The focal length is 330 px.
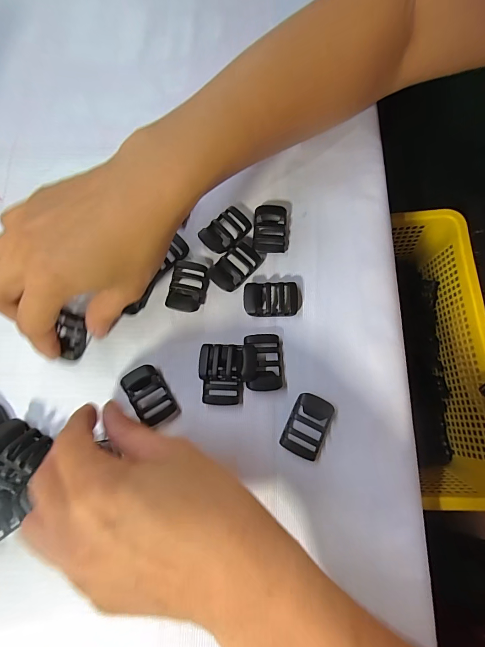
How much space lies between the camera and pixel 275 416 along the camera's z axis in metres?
0.220

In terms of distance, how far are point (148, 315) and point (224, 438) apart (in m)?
0.102

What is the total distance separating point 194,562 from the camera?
125 millimetres

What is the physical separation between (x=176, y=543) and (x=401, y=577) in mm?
153

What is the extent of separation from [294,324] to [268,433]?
0.077 metres

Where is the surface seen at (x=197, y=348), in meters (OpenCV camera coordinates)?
(-0.032, 0.018, 0.234)

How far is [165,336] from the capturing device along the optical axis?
9.29 inches

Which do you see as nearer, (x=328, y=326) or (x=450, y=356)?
(x=328, y=326)

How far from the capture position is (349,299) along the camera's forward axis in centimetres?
23.6

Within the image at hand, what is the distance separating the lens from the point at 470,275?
1.127ft

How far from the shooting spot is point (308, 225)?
0.258 m

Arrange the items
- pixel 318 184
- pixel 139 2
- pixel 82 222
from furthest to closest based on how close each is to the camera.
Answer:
pixel 139 2
pixel 318 184
pixel 82 222

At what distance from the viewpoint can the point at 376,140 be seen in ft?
0.888

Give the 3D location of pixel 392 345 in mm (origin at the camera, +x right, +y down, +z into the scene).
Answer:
(106, 15, 232)

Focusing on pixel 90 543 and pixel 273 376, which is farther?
pixel 273 376

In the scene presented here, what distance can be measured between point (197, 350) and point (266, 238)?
0.317ft

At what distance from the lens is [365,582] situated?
197mm

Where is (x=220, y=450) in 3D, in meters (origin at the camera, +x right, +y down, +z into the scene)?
(-0.014, 0.082, 0.214)

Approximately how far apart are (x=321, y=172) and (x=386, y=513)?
25.0cm

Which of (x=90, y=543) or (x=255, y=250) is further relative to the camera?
(x=255, y=250)

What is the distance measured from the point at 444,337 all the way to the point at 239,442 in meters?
0.298

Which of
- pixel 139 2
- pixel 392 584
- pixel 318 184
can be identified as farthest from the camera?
pixel 139 2

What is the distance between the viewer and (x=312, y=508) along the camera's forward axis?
20.5 cm
